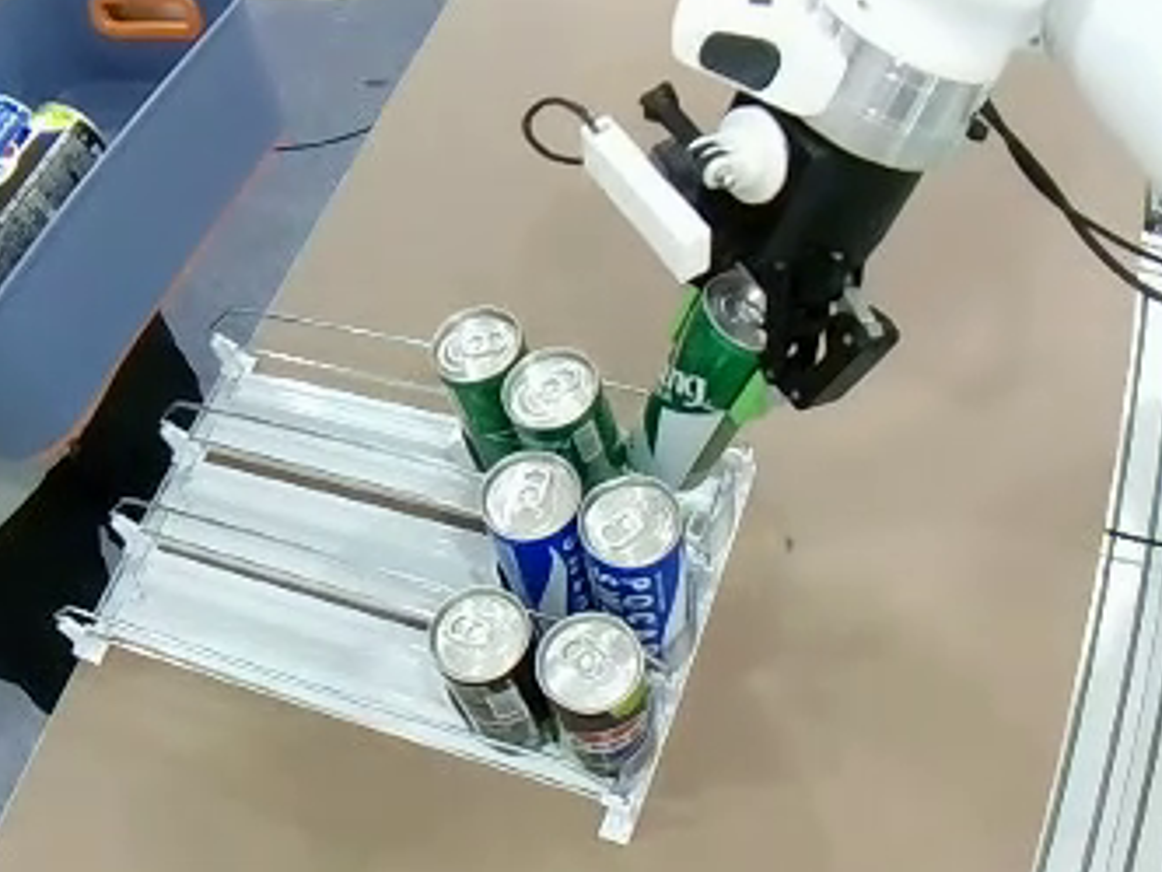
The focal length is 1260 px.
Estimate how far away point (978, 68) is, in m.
0.424
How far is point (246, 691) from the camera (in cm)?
76.9
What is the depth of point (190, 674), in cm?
78.2
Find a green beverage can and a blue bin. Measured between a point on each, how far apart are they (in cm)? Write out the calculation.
Green beverage can: at (705, 397), depth ≈ 62.0 cm
Blue bin: at (54, 344), depth ≈ 57.0 cm
Offset in the image plane ≈ 31.7 cm
Depth offset = 62.0 − 57.0 = 5.0 cm
Distance = √(offset in the image plane² + depth offset²) = √(31.7² + 5.0²) = 32.1 cm
